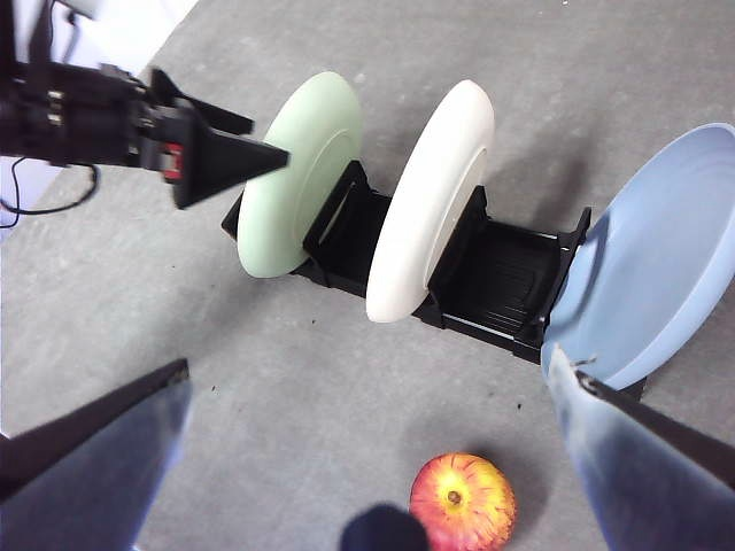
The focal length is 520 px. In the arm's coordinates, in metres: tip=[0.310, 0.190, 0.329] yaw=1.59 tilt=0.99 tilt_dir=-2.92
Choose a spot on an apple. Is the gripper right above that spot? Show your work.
Apple: at (464, 502)
Going straight down, the gripper lands at: (489, 524)
Offset right in the picture ≈ -0.015 m
Offset up in the picture ≈ 0.013 m
Picture right, in the arm's axes = (cos(yaw), sin(yaw)) = (cos(1.59), sin(1.59)) = (-0.019, 1.000)
Picture up, in the arm's axes = (-sin(yaw), cos(yaw)) = (-1.000, -0.019)
Move = offset right × picture right + offset up × picture up = -0.015 × (-0.019, 1.000) + 0.013 × (-1.000, -0.019) = (-0.013, -0.015) m
Goal = tip + move = (0.310, 0.190) + (-0.013, -0.015) = (0.297, 0.175) m
Length of the move = √((-0.013)² + (-0.015)²) = 0.01985 m
Lined up (within 0.02 m)? 0.01985 < 0.02, so yes
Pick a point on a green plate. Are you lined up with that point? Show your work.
Green plate: at (303, 172)
Going straight down, the gripper lands at: (489, 524)
Offset right in the picture ≈ -0.108 m
Offset up in the picture ≈ 0.247 m
Picture right, in the arm's axes = (cos(yaw), sin(yaw)) = (cos(1.59), sin(1.59)) = (-0.019, 1.000)
Picture up, in the arm's axes = (-sin(yaw), cos(yaw)) = (-1.000, -0.019)
Move = offset right × picture right + offset up × picture up = -0.108 × (-0.019, 1.000) + 0.247 × (-1.000, -0.019) = (-0.245, -0.113) m
Goal = tip + move = (0.310, 0.190) + (-0.245, -0.113) = (0.065, 0.077) m
Length of the move = √((-0.245)² + (-0.113)²) = 0.270 m
Lined up (within 0.02 m)? 0.270 ≥ 0.02, so no
